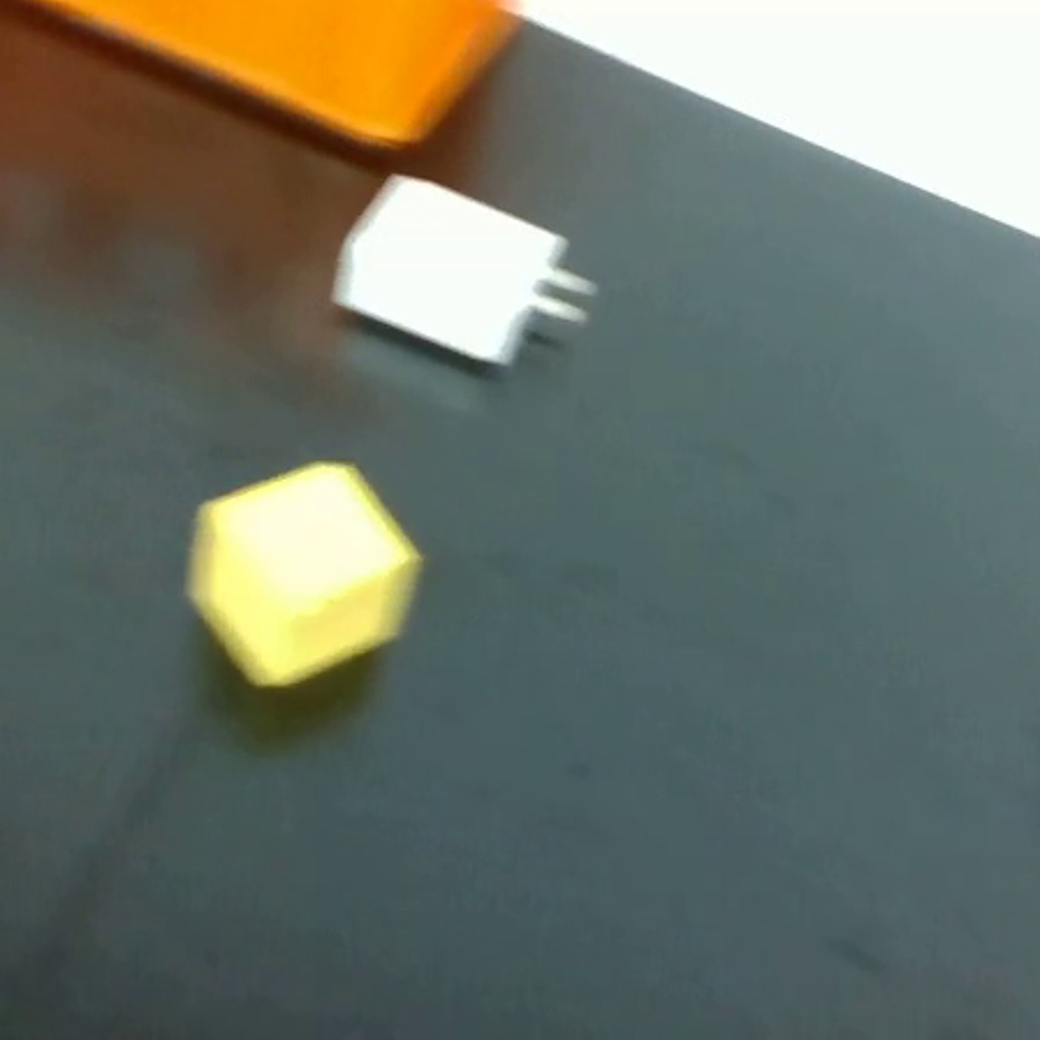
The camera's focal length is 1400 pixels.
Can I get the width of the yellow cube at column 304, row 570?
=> 5.9cm
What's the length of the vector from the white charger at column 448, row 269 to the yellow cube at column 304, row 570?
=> 13.9cm
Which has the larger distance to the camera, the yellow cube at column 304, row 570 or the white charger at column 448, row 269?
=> The white charger
